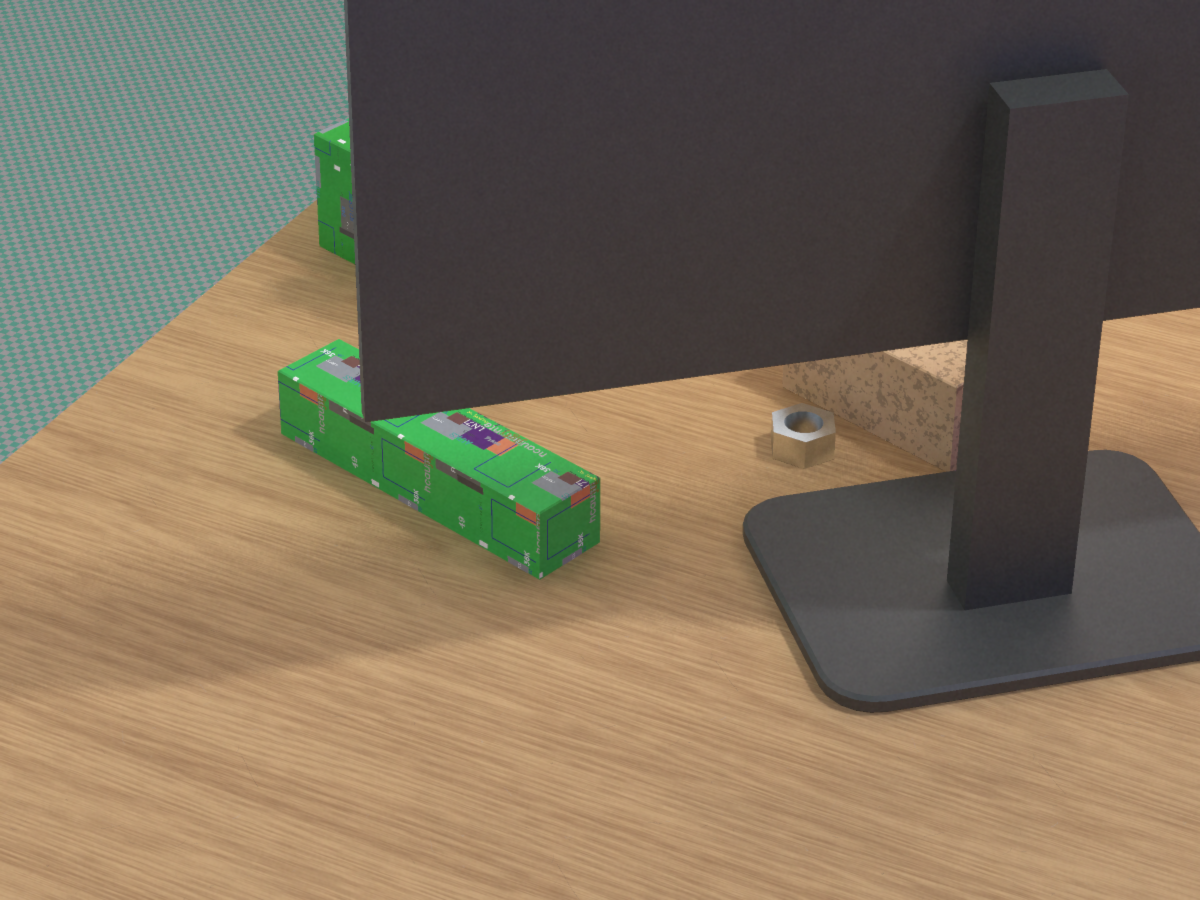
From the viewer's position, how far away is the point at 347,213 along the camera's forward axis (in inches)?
69.06

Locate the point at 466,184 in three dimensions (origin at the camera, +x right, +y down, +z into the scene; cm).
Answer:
(-5.7, -11.3, 131.6)

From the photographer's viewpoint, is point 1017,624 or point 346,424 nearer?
point 1017,624

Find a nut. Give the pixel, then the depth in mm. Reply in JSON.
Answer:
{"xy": [803, 435], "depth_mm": 1597}

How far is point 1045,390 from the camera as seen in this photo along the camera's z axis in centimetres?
142.4

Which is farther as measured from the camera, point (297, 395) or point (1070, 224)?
point (297, 395)

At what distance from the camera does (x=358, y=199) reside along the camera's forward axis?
4.286 ft

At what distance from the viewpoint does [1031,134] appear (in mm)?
1344

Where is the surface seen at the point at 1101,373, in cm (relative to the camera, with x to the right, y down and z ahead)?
(27.2, -4.1, 168.0)

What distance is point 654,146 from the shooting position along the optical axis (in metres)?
1.33

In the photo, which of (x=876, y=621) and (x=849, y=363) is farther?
(x=849, y=363)

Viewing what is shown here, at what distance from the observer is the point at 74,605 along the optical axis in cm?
150.0

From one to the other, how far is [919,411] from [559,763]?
310mm

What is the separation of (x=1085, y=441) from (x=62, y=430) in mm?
540

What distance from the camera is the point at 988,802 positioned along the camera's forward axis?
1383mm

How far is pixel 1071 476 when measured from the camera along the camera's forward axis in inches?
57.33

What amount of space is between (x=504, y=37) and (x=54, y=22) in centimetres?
278.2

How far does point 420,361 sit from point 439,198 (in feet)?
0.27
